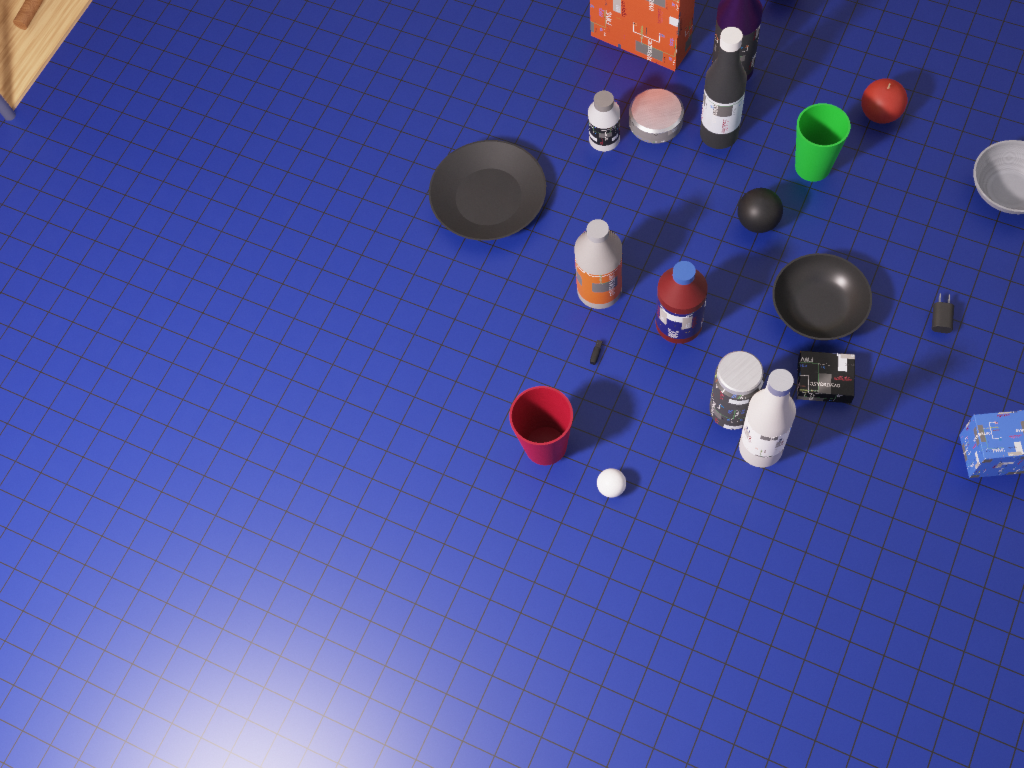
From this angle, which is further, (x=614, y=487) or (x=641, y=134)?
(x=641, y=134)

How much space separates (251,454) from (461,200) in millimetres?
507

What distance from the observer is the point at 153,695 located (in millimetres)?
1628

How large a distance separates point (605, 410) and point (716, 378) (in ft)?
0.618

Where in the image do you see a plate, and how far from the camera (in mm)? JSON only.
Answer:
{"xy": [487, 190], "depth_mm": 1900}

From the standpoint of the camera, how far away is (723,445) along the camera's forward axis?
1.705 m

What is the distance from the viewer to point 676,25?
1.867 m

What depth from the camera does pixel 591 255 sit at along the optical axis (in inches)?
66.37

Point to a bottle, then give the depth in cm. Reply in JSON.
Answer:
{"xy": [681, 303], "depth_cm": 166.9}

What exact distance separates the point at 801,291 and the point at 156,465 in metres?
0.971

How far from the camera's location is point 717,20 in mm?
1847

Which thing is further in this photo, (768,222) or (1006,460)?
(768,222)

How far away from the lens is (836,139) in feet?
5.989

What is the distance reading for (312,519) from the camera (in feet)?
5.610

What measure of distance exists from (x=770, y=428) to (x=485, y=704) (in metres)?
0.513

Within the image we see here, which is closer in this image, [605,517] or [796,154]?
[605,517]

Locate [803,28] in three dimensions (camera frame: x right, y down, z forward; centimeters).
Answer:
(47.3, -57.7, 198.0)

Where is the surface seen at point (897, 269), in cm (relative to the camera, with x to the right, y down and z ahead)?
(56.6, -16.8, 179.2)

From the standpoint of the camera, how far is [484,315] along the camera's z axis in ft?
5.962
